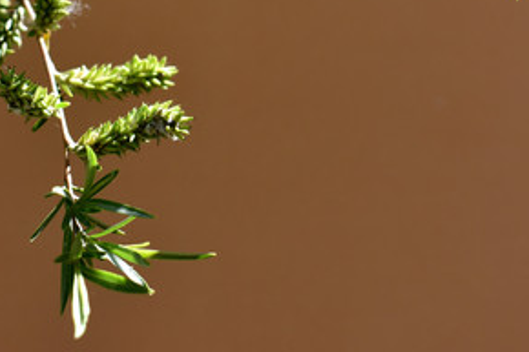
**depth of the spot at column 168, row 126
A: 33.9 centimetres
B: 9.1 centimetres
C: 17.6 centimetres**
A

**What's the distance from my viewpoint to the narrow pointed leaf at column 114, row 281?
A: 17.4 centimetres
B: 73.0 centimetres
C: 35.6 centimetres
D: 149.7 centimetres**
C

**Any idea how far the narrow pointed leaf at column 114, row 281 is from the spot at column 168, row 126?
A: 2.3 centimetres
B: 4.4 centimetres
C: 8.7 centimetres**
B

